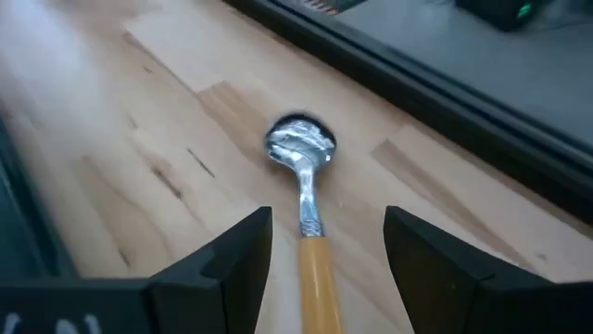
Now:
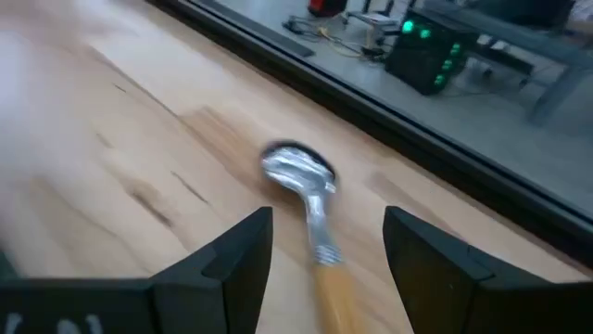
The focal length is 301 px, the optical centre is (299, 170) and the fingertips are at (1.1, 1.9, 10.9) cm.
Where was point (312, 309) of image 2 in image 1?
[297, 279]
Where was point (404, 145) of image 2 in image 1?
[420, 109]
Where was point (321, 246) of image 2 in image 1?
[310, 220]
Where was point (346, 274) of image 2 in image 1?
[329, 245]
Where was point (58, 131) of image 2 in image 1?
[97, 114]
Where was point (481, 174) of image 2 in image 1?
[503, 142]
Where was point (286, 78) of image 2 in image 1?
[302, 42]
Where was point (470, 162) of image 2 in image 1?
[494, 131]
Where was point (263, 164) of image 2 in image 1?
[269, 138]
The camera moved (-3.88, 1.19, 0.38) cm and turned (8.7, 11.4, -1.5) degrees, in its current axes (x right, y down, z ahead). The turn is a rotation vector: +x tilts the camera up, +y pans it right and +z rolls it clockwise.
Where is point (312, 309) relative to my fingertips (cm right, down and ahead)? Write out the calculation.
In image 1: (297, 279)
Lens distortion: small
Corrected for the turn = (297, 279) rotated by (-8.7, -11.4, 1.5) degrees = (230, 337)
Shift in x = 230 - 312 = -82 px
Pixels from centre = 230 - 299 = -69 px
Depth = (focal length * move right - pixels from centre * move ahead) / shift = (301 * (-3.88) - (-69) * 0.38) / (-82) = (-1167.88 - (-26.22)) / (-82) = -1141.66 / (-82) = 13.9 cm
Right of the camera = (x - centre x) * depth / focal length = (312 - 299) * 13.9 / 301 = 0.6 cm
Down from the camera = (y - centre y) * depth / focal length = (309 - 170) * 13.9 / 301 = 6.4 cm
From the fingertips = (right, down, depth) - fingertips = (0.6, 6.4, 13.9) - (1.1, 1.9, 10.9) = (-0.5, 4.5, 3.0) cm
Between the fingers? no
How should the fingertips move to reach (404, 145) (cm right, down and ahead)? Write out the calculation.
In image 1: (420, 109)
Lens distortion: small
Corrected for the turn = (420, 109) rotated by (-8.7, -11.4, 1.5) degrees = (354, 160)
Shift in x = 354 - 404 = -50 px
Pixels from centre = 354 - 299 = 55 px
Depth = (focal length * move right - pixels from centre * move ahead) / shift = (301 * (-3.88) - 55 * 0.38) / (-50) = (-1167.88 - 20.9) / (-50) = -1188.78 / (-50) = 23.8 cm
Right of the camera = (x - centre x) * depth / focal length = (404 - 299) * 23.8 / 301 = 8.3 cm
Down from the camera = (y - centre y) * depth / focal length = (145 - 170) * 23.8 / 301 = -2.0 cm
From the fingertips = (right, down, depth) - fingertips = (8.3, -2.0, 23.8) - (1.1, 1.9, 10.9) = (7.2, -3.9, 12.9) cm
Between the fingers? no
